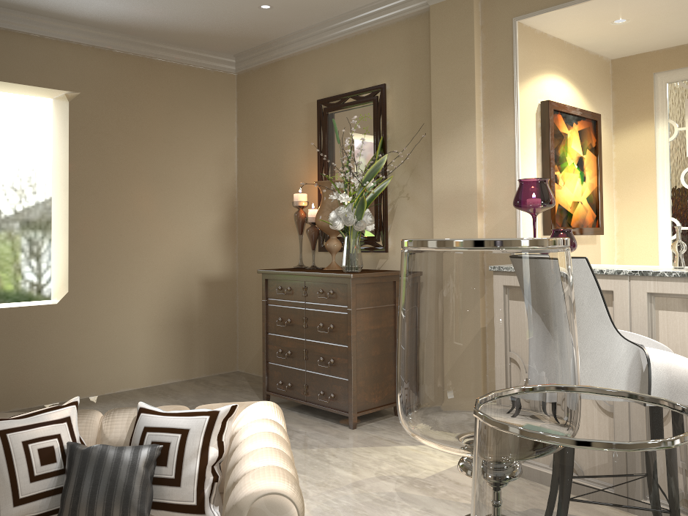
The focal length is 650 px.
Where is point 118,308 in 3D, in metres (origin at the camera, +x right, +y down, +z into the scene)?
(-1.49, 0.33, 4.29)

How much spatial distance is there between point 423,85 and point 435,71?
0.15 metres

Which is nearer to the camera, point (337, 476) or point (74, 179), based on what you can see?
point (337, 476)

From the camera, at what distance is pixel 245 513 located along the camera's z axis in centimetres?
121

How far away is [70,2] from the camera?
11.9 feet

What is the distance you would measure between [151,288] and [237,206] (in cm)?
92

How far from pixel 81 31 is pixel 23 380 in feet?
7.17

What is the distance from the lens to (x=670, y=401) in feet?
2.37

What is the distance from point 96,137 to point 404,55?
205 cm

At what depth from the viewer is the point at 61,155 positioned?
411 cm

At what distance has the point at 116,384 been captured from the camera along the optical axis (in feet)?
14.1

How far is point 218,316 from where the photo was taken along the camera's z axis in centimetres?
483

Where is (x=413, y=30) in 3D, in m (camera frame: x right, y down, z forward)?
(0.39, -1.30, 3.63)

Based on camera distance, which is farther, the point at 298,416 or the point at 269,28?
the point at 269,28

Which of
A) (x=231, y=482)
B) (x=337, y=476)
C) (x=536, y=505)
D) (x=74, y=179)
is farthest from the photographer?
(x=74, y=179)

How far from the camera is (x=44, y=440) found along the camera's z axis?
1.50 m

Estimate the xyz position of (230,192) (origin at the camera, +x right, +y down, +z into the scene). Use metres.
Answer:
(-0.86, -0.49, 4.88)

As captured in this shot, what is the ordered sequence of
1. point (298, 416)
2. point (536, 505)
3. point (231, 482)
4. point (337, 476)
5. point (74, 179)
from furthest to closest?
point (74, 179), point (298, 416), point (337, 476), point (231, 482), point (536, 505)

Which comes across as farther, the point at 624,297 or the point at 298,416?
the point at 298,416

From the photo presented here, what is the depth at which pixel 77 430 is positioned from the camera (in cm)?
159

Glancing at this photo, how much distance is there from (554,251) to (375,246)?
299 cm

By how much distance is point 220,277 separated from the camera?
4833 millimetres

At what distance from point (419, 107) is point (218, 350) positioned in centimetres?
238
